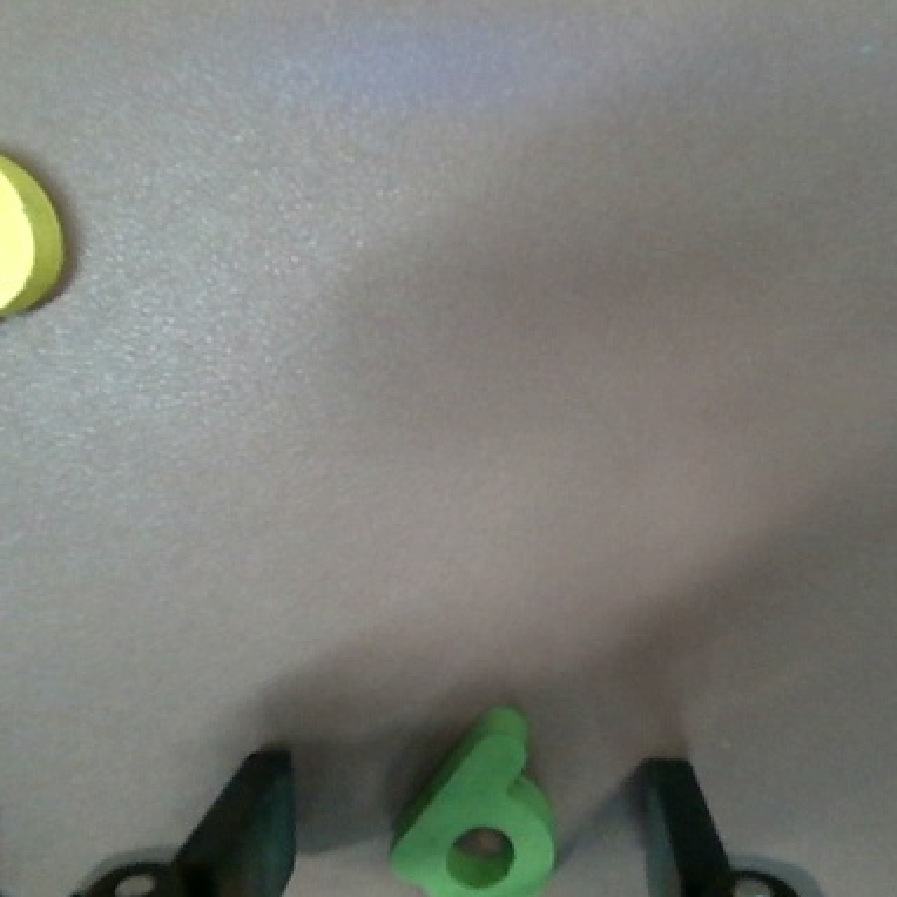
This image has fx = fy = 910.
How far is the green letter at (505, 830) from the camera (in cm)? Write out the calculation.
Actual size: about 2.5 cm
Opposite edges: (436, 775), (553, 869)
Size in the image = sqrt((553 - 436)^2 + (869 - 775)^2) = 150 px
Distance from the camera = focal length * actual size / size in the image = 910 * 2.5 / 150 = 15.2 cm
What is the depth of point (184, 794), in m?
0.154
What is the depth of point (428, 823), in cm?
14.6
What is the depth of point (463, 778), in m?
0.144
